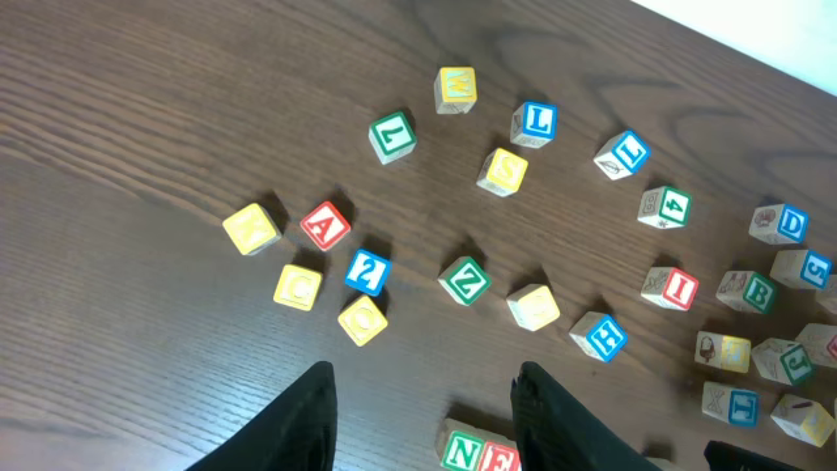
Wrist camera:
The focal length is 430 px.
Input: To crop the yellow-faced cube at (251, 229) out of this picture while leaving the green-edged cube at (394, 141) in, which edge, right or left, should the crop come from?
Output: left
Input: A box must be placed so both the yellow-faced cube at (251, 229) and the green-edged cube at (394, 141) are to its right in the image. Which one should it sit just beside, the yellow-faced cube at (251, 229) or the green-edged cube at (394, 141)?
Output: the yellow-faced cube
